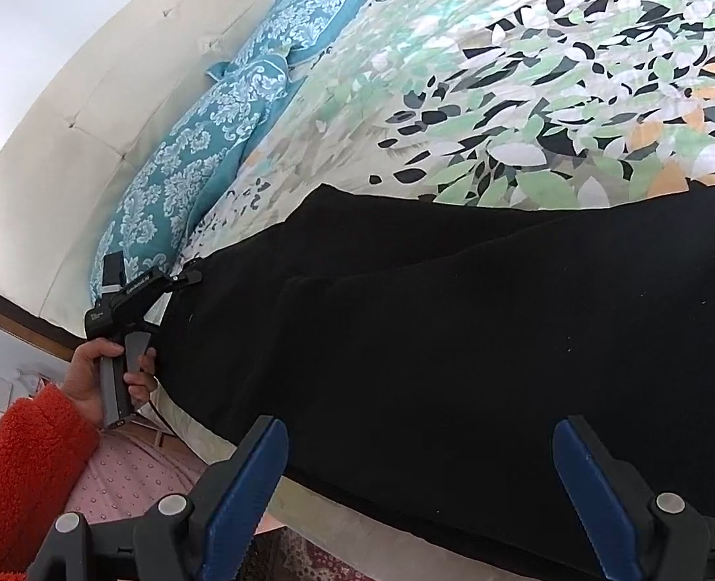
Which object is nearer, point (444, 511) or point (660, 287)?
point (660, 287)

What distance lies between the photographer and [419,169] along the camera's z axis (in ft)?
1.110

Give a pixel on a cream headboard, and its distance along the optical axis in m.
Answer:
(115, 90), 0.829 m

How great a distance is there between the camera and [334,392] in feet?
0.843

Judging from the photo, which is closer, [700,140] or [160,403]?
[700,140]

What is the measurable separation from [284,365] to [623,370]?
232 millimetres

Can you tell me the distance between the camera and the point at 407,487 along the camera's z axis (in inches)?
7.38

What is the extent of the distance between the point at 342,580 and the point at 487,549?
0.726 meters

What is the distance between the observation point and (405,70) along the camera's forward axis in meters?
0.478

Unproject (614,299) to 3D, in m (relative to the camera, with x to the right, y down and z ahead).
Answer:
(0.114, 0.003, 0.155)

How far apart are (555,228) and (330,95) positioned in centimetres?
52.2

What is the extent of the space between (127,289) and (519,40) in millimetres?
521

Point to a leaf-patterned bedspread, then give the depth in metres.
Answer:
(610,57), 0.248 metres

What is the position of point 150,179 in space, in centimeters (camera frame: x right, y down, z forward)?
(-45.4, -24.1, 77.2)

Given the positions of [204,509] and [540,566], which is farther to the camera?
[540,566]

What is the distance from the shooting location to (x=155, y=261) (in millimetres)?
716

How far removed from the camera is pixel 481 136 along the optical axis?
30.7cm

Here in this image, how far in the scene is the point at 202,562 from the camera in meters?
0.060

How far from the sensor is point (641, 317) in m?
0.142
